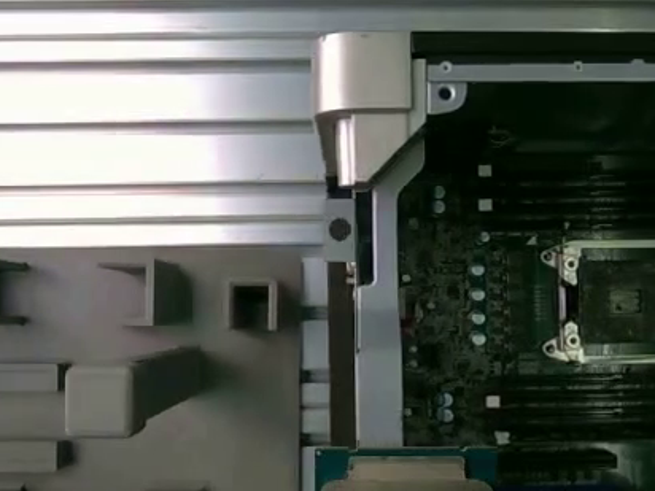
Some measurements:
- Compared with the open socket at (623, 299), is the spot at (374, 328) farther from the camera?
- No
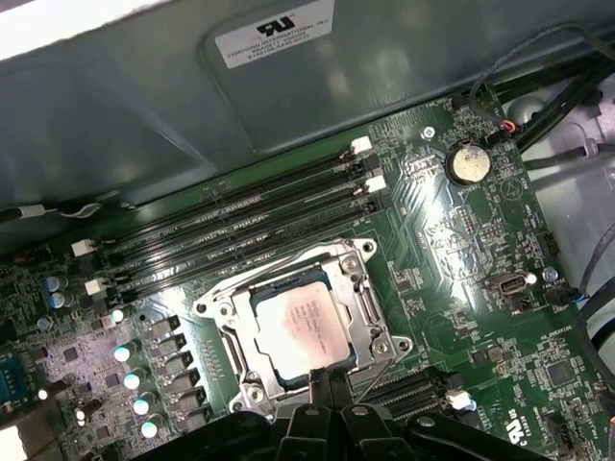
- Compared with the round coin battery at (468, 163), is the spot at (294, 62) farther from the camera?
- No
